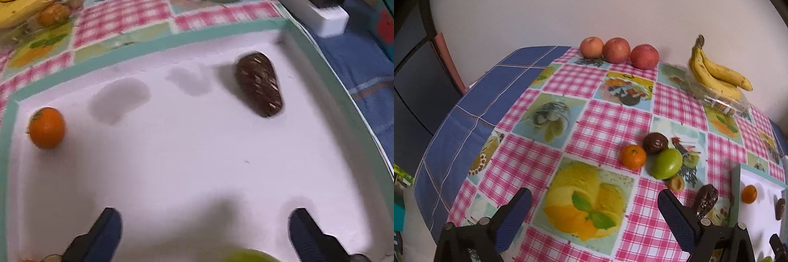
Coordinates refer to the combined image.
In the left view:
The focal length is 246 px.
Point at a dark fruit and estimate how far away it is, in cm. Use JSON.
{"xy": [259, 84], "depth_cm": 18.0}
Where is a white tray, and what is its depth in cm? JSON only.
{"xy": [9, 175], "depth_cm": 17.0}
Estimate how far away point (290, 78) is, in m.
0.211
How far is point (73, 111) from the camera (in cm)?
20.9
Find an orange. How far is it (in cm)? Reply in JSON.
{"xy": [46, 127], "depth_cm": 17.1}
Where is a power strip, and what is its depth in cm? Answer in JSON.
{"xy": [309, 4], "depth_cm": 23.8}
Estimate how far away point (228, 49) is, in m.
0.228
